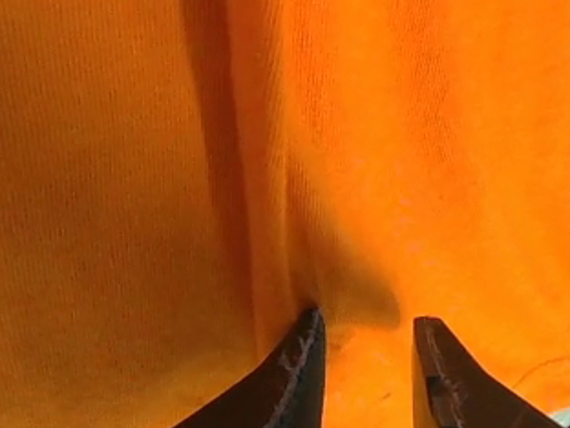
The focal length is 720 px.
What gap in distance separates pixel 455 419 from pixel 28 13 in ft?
0.235

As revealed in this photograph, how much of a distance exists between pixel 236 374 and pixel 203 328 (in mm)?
16

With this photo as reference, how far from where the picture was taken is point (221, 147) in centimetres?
11.7

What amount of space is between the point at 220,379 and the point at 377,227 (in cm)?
4.3

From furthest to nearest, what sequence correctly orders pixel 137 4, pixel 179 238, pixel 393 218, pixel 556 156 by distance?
pixel 556 156, pixel 393 218, pixel 179 238, pixel 137 4

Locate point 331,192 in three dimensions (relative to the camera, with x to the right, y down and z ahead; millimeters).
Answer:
(9, -4, 133)

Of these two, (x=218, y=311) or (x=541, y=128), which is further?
(x=541, y=128)

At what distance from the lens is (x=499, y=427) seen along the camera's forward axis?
8.3 cm

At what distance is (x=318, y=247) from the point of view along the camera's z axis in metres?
0.137

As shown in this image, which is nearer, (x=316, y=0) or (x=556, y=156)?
(x=316, y=0)

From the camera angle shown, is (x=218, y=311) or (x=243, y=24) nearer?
(x=243, y=24)

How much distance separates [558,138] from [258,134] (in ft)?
0.274

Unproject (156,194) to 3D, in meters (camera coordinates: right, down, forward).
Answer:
(-0.019, -0.003, 0.114)

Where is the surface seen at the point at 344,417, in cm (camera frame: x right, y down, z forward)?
(1.4, 4.8, 16.9)

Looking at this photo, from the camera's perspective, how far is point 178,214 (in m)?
0.118

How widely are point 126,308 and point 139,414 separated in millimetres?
25

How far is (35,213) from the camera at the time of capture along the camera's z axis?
0.105 m

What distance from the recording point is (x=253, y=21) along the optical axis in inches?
4.16

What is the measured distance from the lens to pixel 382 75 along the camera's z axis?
12.7 centimetres

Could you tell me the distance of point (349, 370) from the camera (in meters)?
0.163

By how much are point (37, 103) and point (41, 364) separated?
4.3 cm

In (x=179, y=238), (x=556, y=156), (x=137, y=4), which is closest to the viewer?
(x=137, y=4)

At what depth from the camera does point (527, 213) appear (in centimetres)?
17.0
